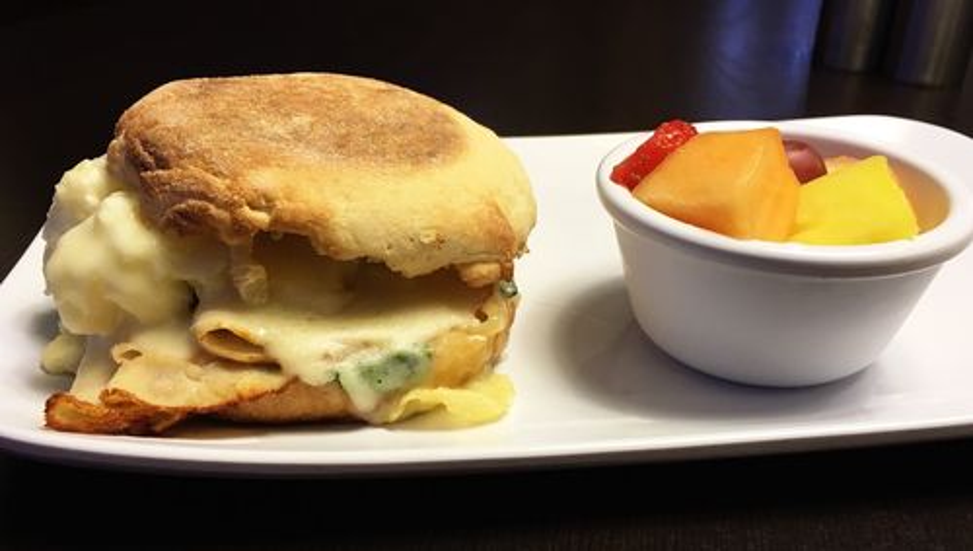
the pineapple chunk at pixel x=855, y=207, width 2.6 centimeters
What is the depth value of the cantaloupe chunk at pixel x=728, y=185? 33.4 centimeters
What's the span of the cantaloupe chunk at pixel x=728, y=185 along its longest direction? 3.5 centimeters
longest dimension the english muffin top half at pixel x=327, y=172 9.5 centimeters
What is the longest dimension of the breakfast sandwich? 10.8 centimeters
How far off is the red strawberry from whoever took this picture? 36.4 centimeters
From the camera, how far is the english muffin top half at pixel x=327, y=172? 33.1 centimeters
